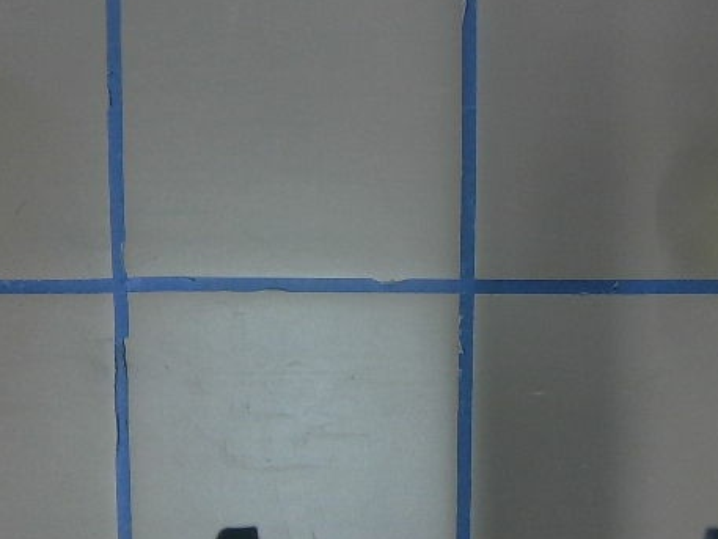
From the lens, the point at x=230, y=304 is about 516 millimetres away.
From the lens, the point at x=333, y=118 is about 502 millimetres away.
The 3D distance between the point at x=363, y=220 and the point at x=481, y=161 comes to 90 millimetres.
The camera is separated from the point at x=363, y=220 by 503 millimetres.
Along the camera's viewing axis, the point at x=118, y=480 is 531 millimetres out.
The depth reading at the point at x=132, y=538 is 533 millimetres.
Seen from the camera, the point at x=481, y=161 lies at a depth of 493 millimetres.
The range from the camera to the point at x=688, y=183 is 481 millimetres.
